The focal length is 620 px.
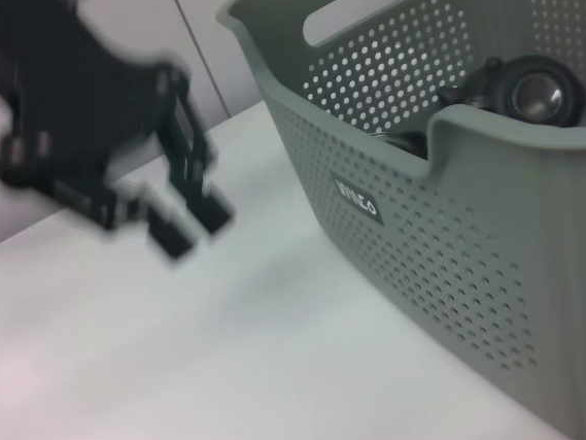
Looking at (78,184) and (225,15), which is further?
(225,15)

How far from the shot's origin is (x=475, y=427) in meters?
0.334

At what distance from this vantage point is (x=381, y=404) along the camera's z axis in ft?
1.201

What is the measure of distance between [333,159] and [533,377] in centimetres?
15.8

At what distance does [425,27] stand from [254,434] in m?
0.363

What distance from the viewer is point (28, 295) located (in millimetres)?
611

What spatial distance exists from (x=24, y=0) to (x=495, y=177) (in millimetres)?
223

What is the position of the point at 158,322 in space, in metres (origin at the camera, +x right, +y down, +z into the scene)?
(-0.109, 0.082, 0.504)

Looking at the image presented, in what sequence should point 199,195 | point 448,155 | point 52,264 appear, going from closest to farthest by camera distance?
point 448,155
point 199,195
point 52,264

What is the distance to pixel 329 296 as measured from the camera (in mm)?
455

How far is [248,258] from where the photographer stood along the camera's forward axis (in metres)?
0.529

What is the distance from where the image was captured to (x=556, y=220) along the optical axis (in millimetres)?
216

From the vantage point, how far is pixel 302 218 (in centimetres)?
54.7

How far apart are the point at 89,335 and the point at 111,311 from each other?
2.7 centimetres

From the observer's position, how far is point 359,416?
0.365m

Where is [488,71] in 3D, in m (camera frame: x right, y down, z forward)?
(0.161, -0.122, 0.519)

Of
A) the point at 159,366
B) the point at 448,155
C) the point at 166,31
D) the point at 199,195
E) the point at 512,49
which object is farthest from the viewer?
the point at 166,31

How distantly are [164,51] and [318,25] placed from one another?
208mm

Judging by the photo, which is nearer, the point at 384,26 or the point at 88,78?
the point at 88,78

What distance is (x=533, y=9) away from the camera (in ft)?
1.713

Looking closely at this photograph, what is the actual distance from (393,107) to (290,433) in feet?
1.000

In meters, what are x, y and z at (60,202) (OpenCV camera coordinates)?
(-0.119, -0.009, 0.323)

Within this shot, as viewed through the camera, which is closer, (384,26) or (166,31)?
(384,26)
